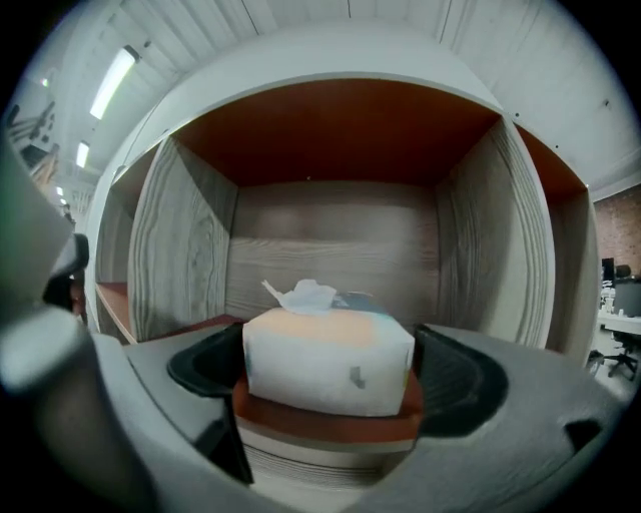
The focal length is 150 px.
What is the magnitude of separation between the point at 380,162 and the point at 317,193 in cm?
9.0

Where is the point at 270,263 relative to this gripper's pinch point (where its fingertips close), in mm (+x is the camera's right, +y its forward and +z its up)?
(-63, 95, 40)

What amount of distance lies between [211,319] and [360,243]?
23.0 cm

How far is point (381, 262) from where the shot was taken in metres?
0.183

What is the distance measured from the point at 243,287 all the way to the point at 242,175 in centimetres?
16.2

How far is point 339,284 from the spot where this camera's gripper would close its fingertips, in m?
0.087

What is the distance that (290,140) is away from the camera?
131mm

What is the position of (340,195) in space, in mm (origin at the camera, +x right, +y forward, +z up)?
(24, 197, 78)

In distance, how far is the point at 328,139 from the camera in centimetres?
12.9

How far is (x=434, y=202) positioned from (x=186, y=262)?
32.5cm

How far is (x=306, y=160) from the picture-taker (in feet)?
0.537

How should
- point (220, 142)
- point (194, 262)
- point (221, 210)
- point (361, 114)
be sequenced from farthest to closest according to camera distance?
point (221, 210), point (194, 262), point (220, 142), point (361, 114)

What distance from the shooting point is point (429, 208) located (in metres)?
0.178

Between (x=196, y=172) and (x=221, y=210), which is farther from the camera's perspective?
(x=221, y=210)

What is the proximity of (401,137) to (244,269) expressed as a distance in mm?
248

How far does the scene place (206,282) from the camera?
172 millimetres

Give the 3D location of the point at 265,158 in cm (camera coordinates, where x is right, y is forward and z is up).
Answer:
(-6.7, 15.8, 11.4)

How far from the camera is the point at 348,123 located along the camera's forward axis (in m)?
0.107

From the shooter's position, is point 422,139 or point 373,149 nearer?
point 422,139

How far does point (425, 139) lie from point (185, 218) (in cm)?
26.2

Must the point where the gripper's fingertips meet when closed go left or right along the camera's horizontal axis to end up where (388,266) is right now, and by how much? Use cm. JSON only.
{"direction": "right", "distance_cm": 9.0}

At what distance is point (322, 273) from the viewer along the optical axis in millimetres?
192

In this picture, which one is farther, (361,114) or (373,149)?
(373,149)

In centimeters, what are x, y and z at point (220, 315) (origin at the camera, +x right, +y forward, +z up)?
(-15.4, 19.6, -9.4)

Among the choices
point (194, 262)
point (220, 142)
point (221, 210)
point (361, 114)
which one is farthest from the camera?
point (221, 210)

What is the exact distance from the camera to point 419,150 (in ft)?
0.406
